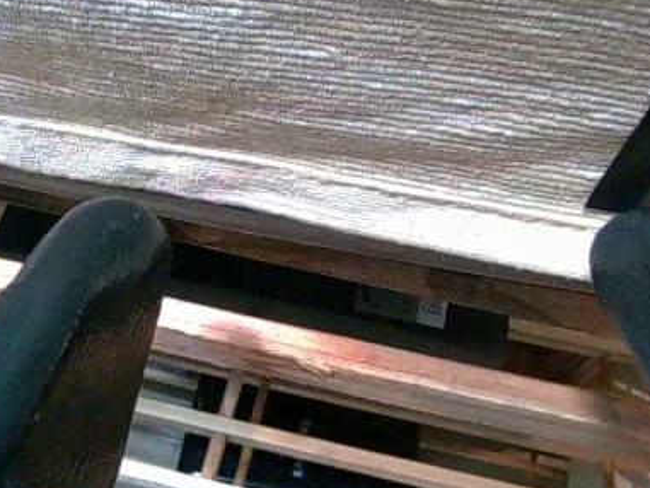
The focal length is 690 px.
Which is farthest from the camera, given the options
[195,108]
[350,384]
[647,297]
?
[350,384]

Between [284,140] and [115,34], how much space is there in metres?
0.033

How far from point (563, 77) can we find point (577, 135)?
0.012m

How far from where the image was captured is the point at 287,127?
11.7 cm

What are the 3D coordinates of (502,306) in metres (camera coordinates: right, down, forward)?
(0.042, 0.014, 0.163)

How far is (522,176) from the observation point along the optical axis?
0.114 metres

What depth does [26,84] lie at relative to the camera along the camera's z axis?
12.3 centimetres

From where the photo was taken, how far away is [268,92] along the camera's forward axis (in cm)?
11.0

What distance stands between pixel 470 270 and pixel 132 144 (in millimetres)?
71

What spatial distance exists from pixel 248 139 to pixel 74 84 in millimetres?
32

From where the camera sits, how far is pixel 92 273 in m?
0.078

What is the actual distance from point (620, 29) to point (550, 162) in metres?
0.028

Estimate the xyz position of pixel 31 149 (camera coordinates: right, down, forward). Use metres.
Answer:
(-0.059, -0.019, 0.137)

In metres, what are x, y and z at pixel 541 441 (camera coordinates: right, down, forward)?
(0.048, 0.044, 0.155)

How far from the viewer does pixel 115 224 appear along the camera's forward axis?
94 millimetres

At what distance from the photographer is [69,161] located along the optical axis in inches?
5.39

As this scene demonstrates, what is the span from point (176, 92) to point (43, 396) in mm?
65

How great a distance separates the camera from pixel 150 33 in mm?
104

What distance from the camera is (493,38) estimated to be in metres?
0.091

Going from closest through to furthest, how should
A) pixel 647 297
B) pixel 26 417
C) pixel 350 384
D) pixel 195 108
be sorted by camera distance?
pixel 26 417, pixel 647 297, pixel 195 108, pixel 350 384

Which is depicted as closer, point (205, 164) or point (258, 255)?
point (205, 164)

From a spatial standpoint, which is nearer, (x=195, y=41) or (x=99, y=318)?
(x=99, y=318)

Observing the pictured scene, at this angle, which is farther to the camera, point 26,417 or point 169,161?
point 169,161
